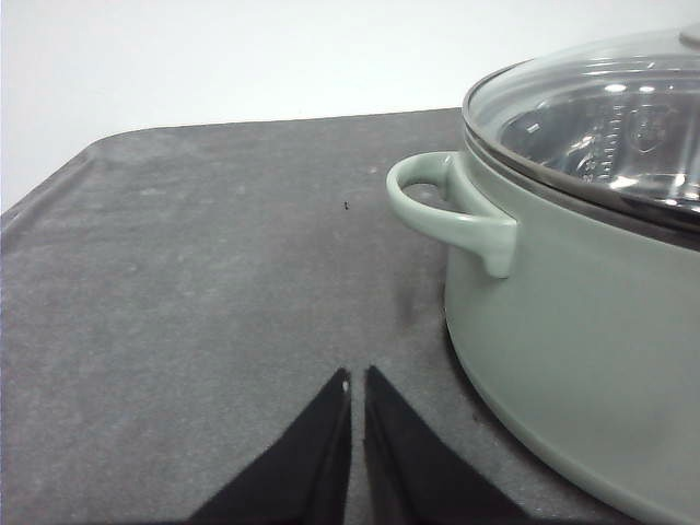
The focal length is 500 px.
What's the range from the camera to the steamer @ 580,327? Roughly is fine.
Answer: 17 centimetres
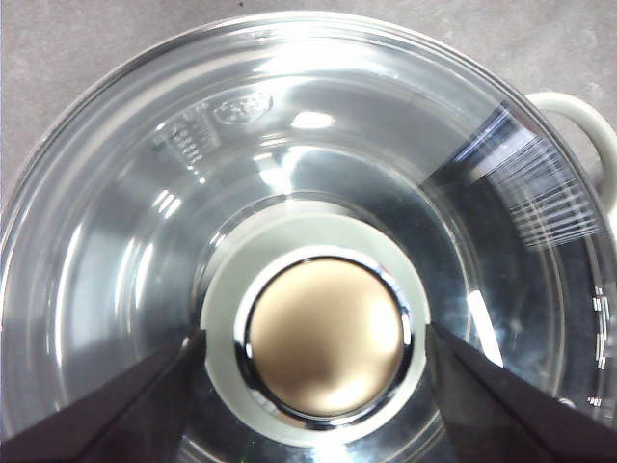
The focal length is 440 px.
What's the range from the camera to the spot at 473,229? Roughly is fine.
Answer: 23 centimetres
